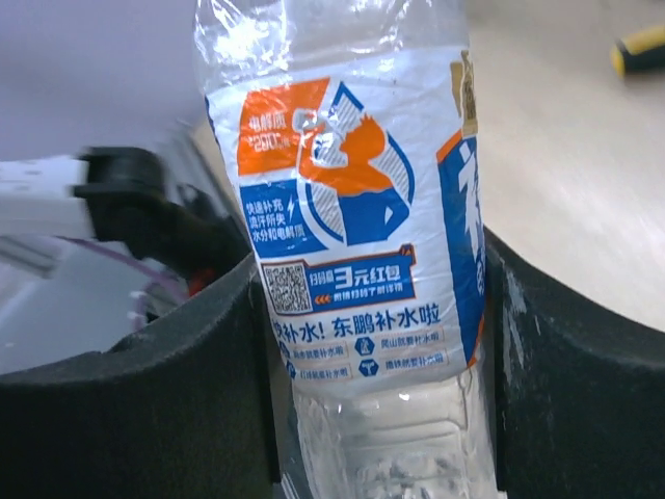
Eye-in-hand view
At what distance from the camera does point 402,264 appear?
Relative to the camera, point 402,264 sits at a depth of 3.8in.
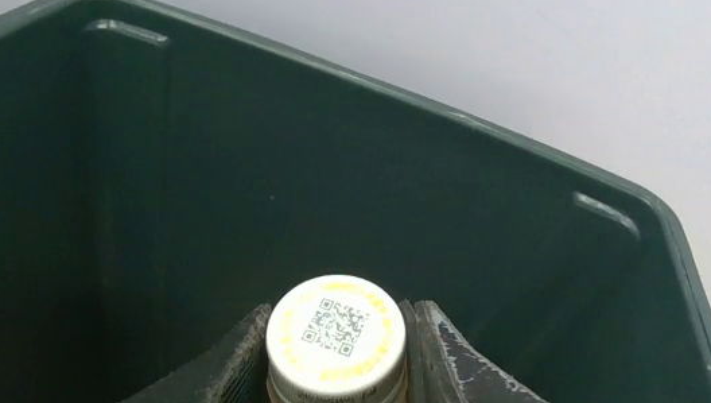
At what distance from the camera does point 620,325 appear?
Relative to the camera, point 620,325 sits at a depth of 10.1in.
